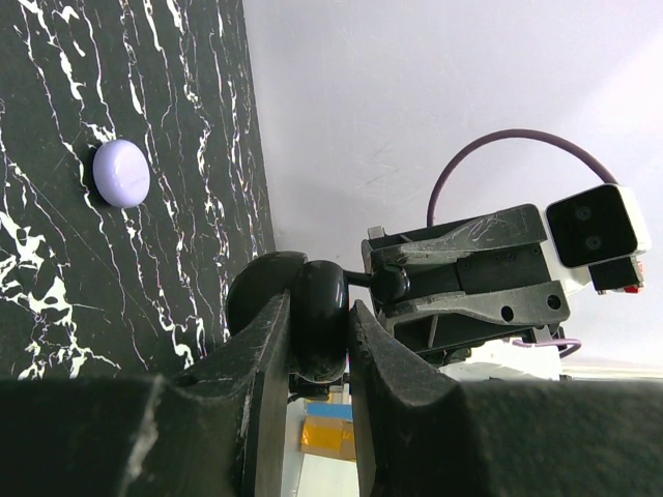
camera-nearest of point [489, 251] and point [66, 199] ... point [489, 251]
point [109, 317] depth (from camera) ... 297 millimeters
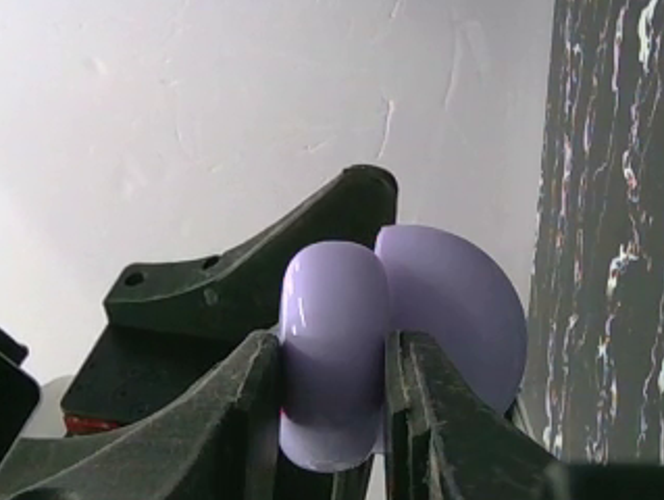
camera-nearest of point [419, 338] and point [198, 448] ... point [198, 448]
point [142, 1] depth (from camera) ... 743 millimeters
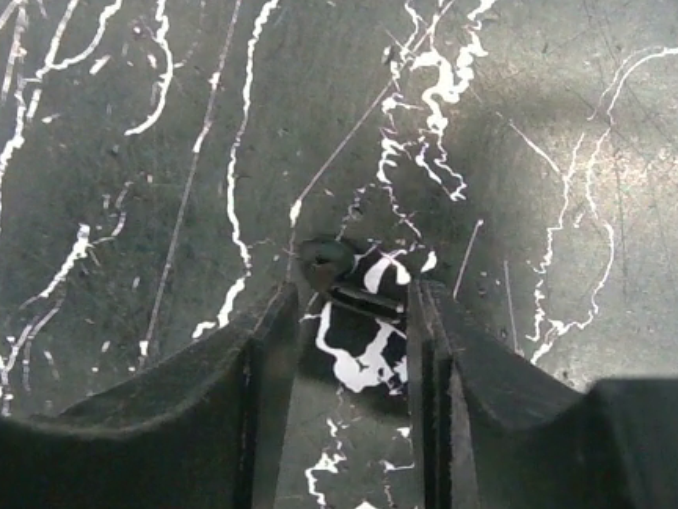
camera-nearest of point [121, 173] and point [465, 472] ... point [465, 472]
point [273, 357] depth (from camera) ... 127 millimeters
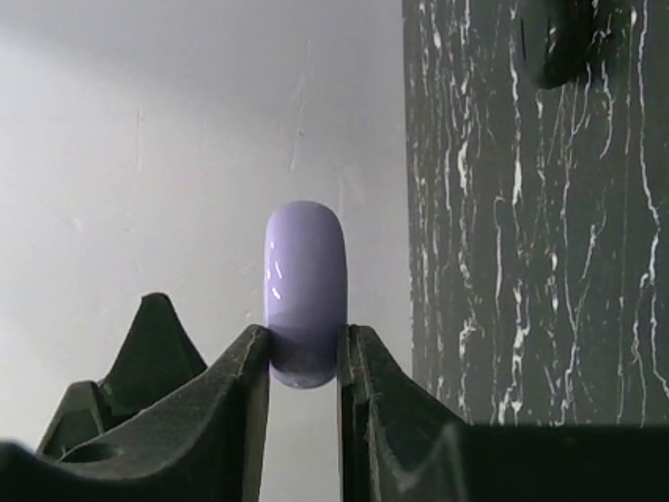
camera-nearest of point [318, 60] and point [644, 99] ... point [644, 99]
point [462, 263] depth (from camera) ... 510 millimeters
